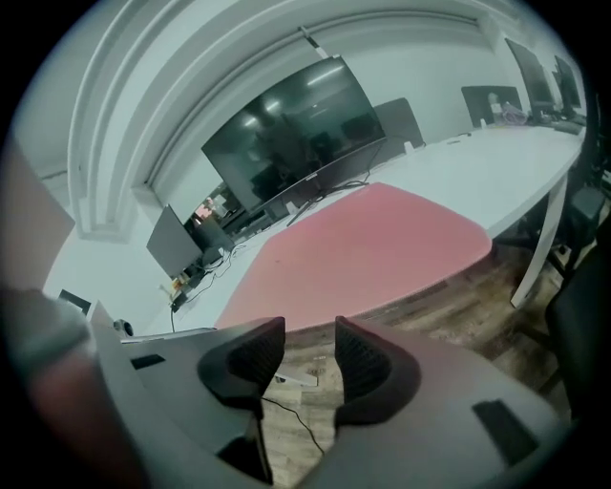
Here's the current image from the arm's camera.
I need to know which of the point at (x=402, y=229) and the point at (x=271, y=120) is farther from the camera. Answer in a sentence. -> Of the point at (x=402, y=229) and the point at (x=271, y=120), the one with the larger depth is the point at (x=271, y=120).
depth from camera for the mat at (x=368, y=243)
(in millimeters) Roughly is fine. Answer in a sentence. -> The camera depth at the mat at (x=368, y=243) is 210 mm.
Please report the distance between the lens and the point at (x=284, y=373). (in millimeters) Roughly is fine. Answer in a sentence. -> The distance from the camera to the point at (x=284, y=373) is 525 mm.
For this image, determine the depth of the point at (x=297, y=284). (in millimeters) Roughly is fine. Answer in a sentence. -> By my estimate, the point at (x=297, y=284) is 226 mm from the camera.
